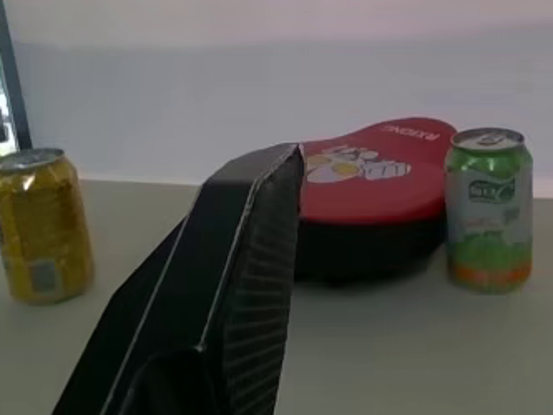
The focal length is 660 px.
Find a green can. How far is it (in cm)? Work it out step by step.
Pixel: (490, 161)
Opposite edges: (489, 128), (489, 291)
Span in the image = 291 - 128 = 163 px
Physical span ~ 11.9 cm
Distance from the camera = focal length * physical span / span in the image = 660 * 11.9 / 163 = 48.2 cm
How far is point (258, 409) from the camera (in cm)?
7.3
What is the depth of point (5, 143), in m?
1.002
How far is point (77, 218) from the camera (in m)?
0.503
